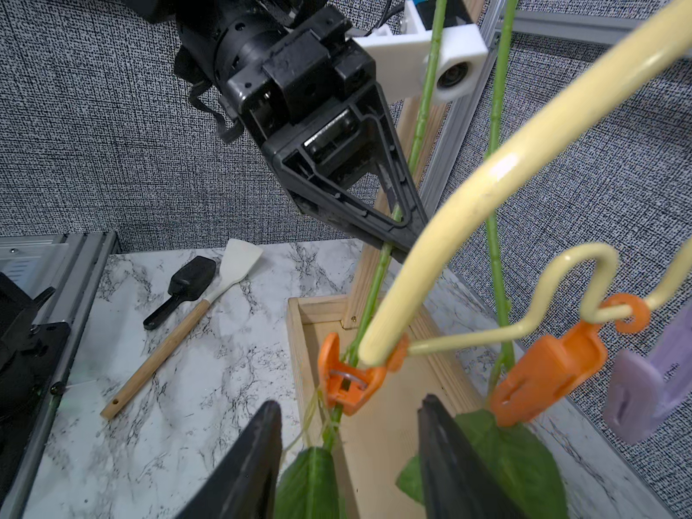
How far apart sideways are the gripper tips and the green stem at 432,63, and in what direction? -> right by 45 millimetres
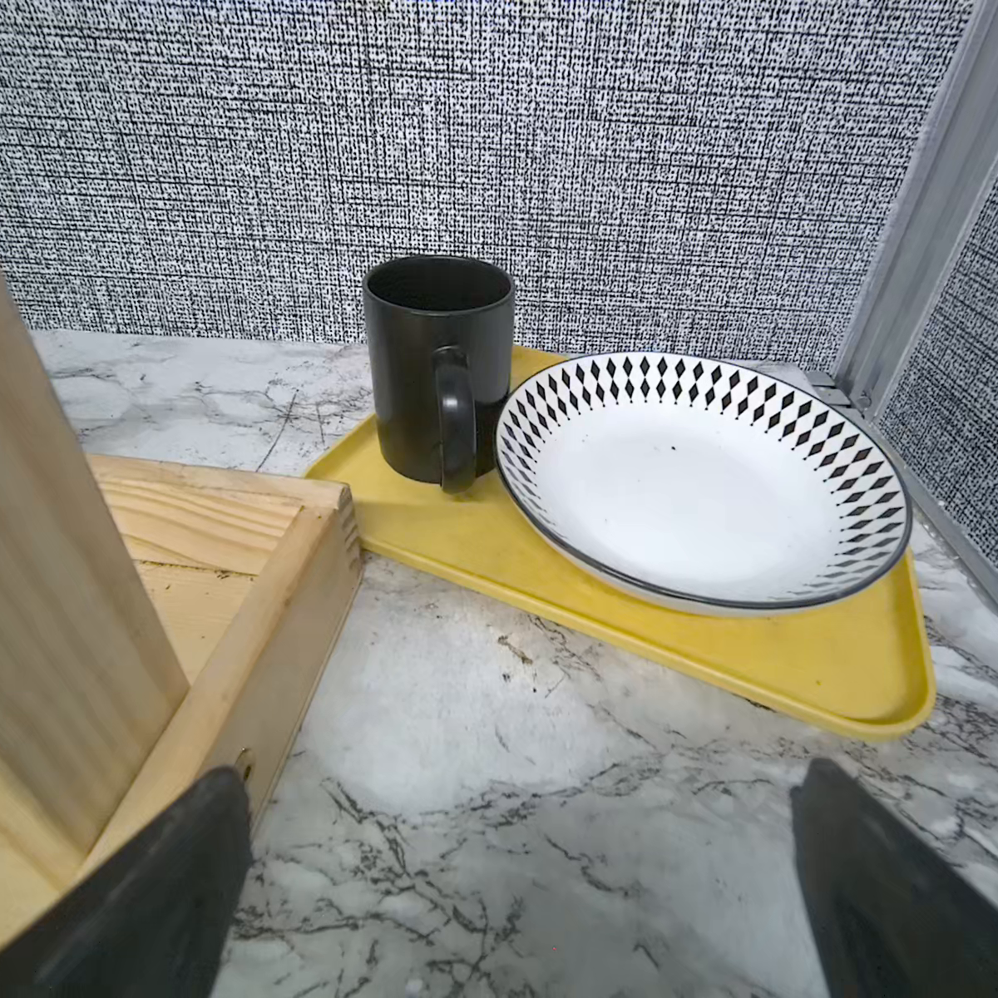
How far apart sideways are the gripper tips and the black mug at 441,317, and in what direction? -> left by 37 millimetres
